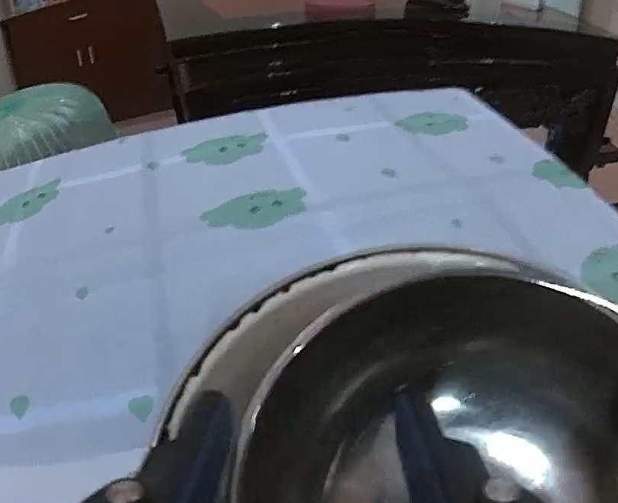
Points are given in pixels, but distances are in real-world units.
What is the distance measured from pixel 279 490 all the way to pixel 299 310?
0.06 meters

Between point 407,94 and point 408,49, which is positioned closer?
point 407,94

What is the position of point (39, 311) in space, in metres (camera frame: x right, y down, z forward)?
(-0.150, 0.031, 0.225)

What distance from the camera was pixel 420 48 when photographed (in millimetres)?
676

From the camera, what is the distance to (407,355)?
0.466ft

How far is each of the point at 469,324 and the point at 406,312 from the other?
0.072 ft

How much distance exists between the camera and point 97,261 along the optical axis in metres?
0.26

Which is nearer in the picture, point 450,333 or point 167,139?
point 450,333

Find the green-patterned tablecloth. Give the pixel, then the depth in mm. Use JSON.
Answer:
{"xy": [20, 238], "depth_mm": 278}

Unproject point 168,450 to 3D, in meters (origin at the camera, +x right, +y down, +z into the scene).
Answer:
(-0.030, 0.042, 0.089)

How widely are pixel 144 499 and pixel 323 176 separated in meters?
0.27

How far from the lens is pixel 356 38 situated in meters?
0.64

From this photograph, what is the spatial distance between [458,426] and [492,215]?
0.17m

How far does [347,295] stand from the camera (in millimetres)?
150

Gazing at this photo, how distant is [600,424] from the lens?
122mm

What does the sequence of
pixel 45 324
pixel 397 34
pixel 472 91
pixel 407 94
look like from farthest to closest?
1. pixel 472 91
2. pixel 397 34
3. pixel 407 94
4. pixel 45 324

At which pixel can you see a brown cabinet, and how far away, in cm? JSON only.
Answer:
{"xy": [81, 40], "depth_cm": 199.7}

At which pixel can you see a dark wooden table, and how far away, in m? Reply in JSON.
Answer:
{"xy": [400, 48], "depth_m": 0.666}

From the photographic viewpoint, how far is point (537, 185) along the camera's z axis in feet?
1.01

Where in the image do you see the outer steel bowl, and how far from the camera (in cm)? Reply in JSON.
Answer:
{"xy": [214, 359], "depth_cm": 12.7}

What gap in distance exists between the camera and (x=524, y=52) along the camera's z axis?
0.74 m

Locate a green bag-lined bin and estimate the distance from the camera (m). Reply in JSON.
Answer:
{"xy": [13, 131], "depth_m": 0.840}
